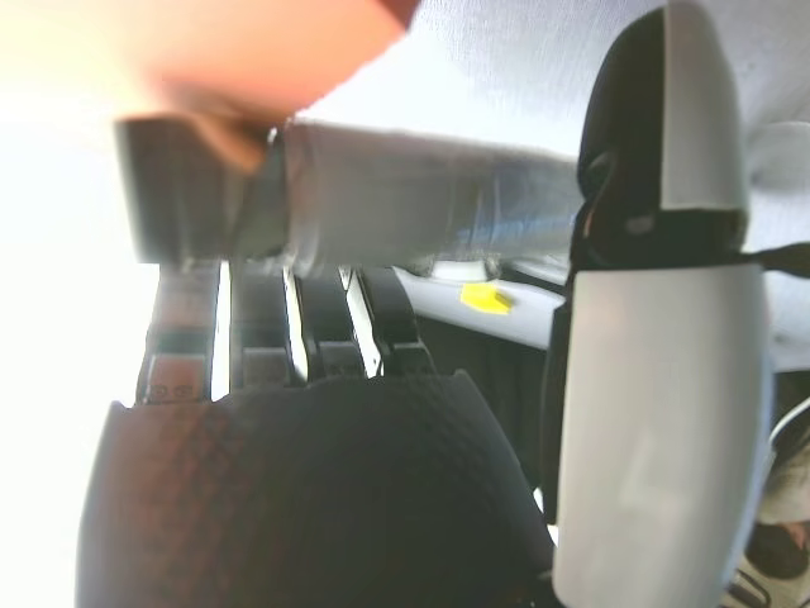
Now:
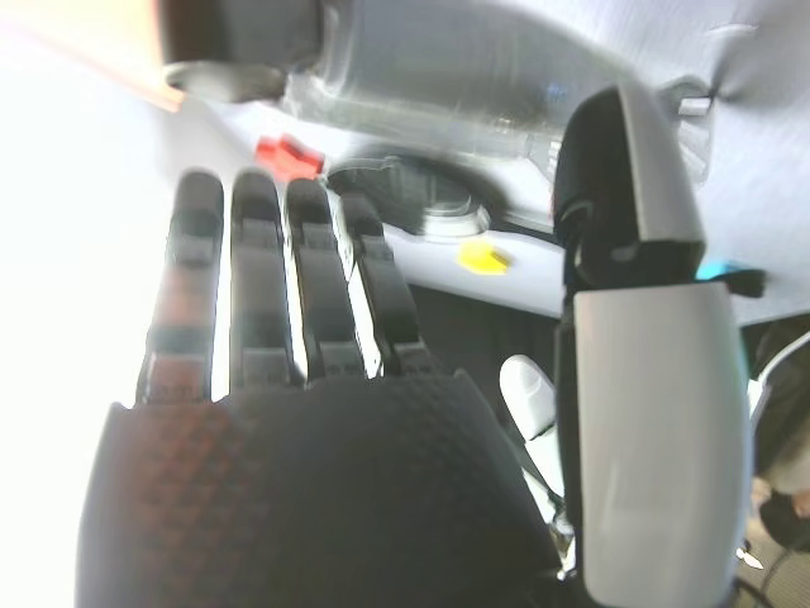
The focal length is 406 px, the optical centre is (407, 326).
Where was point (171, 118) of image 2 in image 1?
hidden
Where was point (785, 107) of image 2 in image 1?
out of view
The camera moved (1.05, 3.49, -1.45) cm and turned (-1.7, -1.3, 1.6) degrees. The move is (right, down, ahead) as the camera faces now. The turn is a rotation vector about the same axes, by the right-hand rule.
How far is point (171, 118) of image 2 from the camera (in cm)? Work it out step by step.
Same point in image 1: hidden, so can't triangulate
Depth ≈ 35.6 cm
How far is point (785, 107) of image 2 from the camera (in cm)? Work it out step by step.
Same point in image 1: out of view, so can't triangulate
Depth ≈ 17.5 cm
